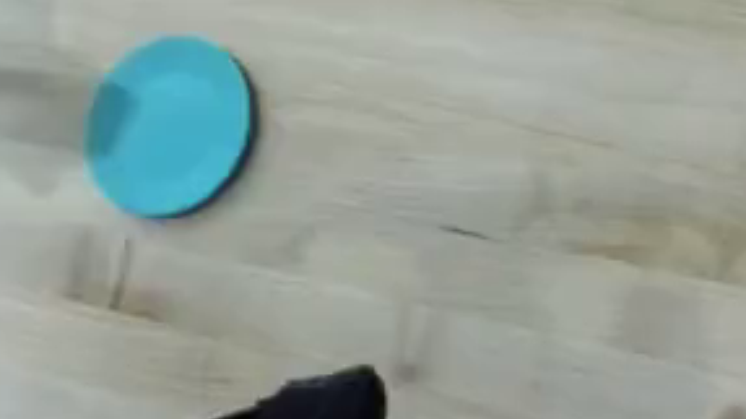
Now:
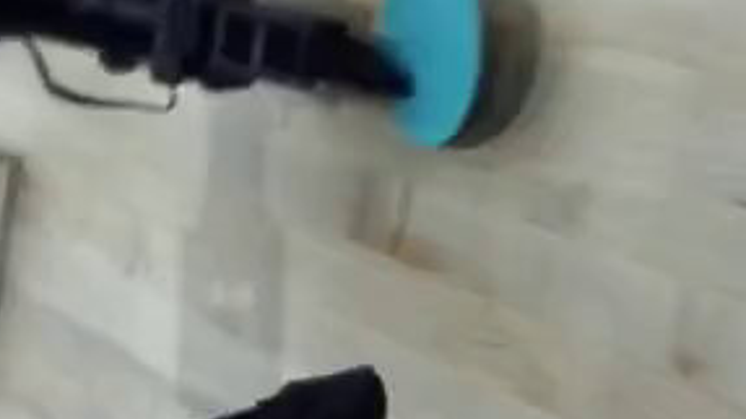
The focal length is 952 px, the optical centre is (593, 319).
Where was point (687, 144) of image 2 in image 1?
[396, 184]
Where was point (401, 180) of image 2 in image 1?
[122, 237]
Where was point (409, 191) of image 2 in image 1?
[130, 246]
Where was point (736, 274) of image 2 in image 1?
[446, 289]
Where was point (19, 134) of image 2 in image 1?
out of view
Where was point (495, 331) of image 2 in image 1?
[222, 368]
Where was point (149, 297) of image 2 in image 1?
out of view
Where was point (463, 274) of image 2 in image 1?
[189, 318]
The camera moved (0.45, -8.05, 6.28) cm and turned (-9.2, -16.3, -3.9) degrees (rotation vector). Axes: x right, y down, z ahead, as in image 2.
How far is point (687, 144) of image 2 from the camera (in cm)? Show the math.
Same point in image 1: (396, 184)
Lens distortion: small
Without the rotation = (396, 184) rotated by (9.2, 16.3, 3.9) degrees = (683, 22)
Shift in y = 22 - 144 = -122 px
Pixels from centre = 22 - 319 = -297 px
Depth = (focal length * move down - pixels from centre * move ahead) / shift = (952 * (-8.05) - (-297) * 6.28) / (-122) = (-7663.6 - (-1865.16)) / (-122) = -5798.44 / (-122) = 47.5 cm
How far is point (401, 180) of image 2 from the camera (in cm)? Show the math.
Same point in image 1: (122, 237)
Lens distortion: small
Without the rotation = (122, 237) rotated by (9.2, 16.3, 3.9) degrees = (428, 72)
Shift in y = 72 - 180 = -108 px
Pixels from centre = 72 - 319 = -247 px
Depth = (focal length * move down - pixels from centre * move ahead) / shift = (952 * (-8.05) - (-247) * 6.28) / (-108) = (-7663.6 - (-1551.16)) / (-108) = -6112.44 / (-108) = 56.6 cm
